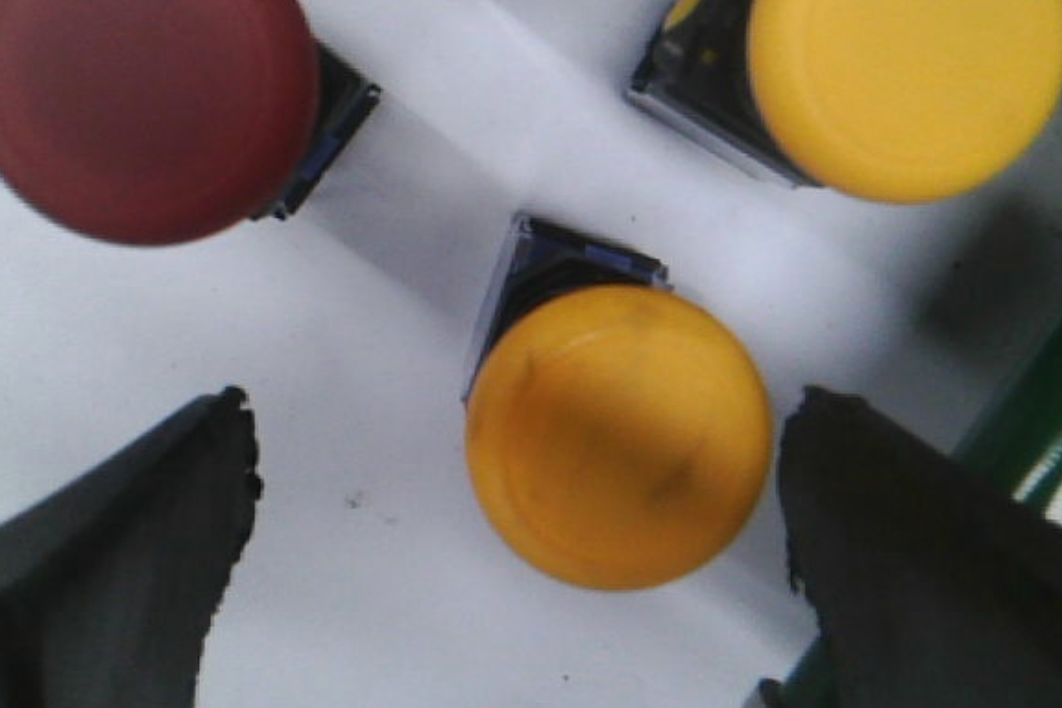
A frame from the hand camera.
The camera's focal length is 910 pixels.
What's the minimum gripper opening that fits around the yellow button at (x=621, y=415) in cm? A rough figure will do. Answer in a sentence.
The width of the yellow button at (x=621, y=415) is 4 cm.

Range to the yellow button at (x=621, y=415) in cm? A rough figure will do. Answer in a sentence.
As far as I can tell, the yellow button at (x=621, y=415) is 11 cm from the camera.

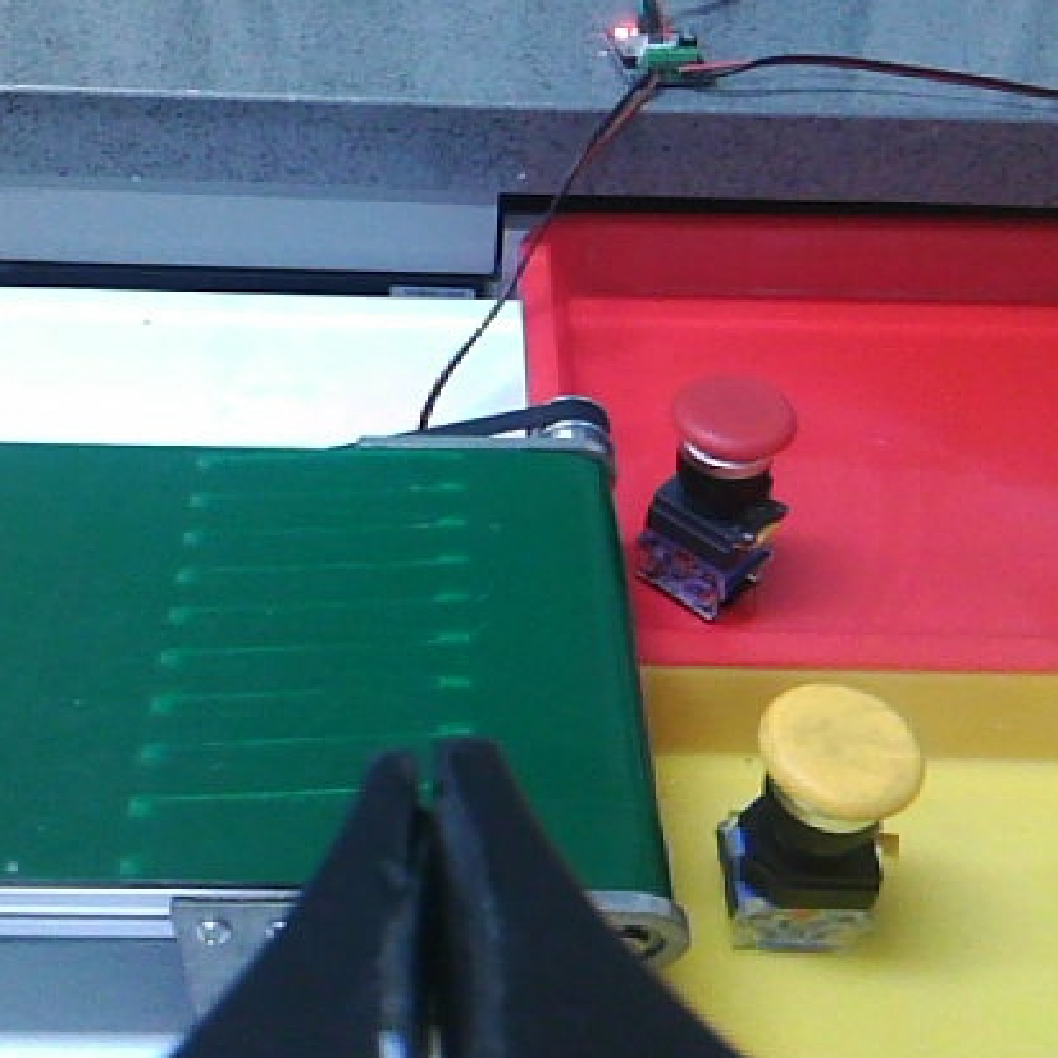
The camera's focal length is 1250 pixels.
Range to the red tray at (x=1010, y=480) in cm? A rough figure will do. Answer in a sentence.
As far as I can tell, the red tray at (x=1010, y=480) is 48 cm from the camera.

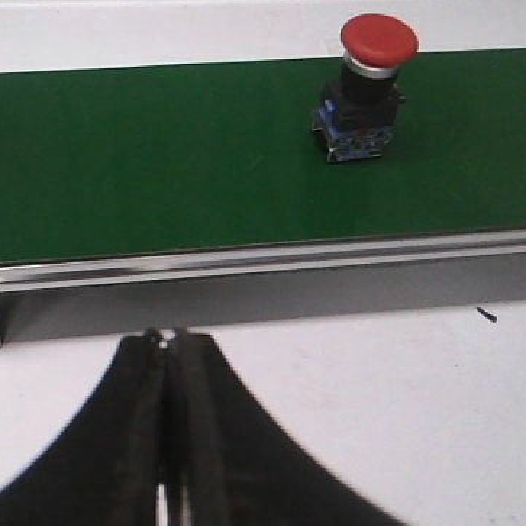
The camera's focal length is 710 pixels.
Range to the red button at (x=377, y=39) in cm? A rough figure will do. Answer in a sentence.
As far as I can tell, the red button at (x=377, y=39) is 36 cm from the camera.

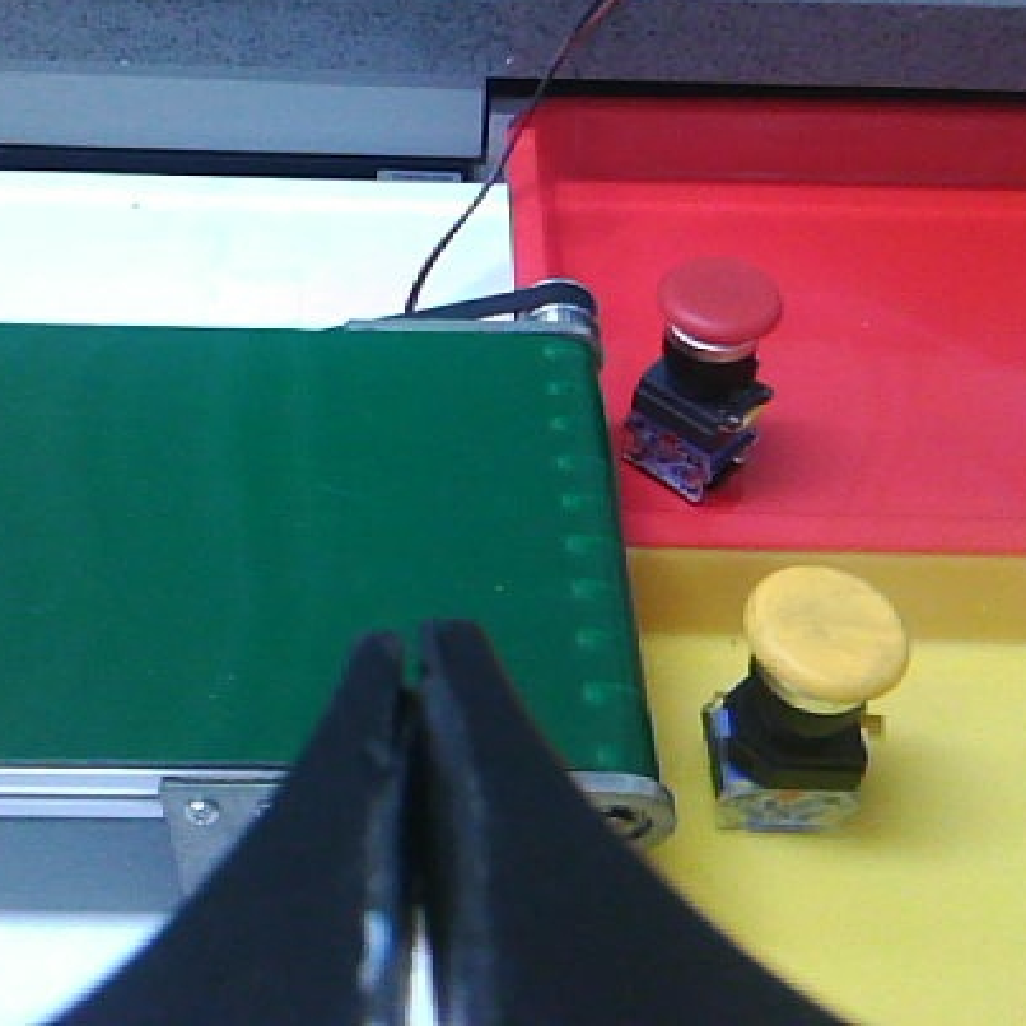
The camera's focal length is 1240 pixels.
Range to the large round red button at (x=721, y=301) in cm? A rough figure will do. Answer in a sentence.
As far as I can tell, the large round red button at (x=721, y=301) is 38 cm from the camera.

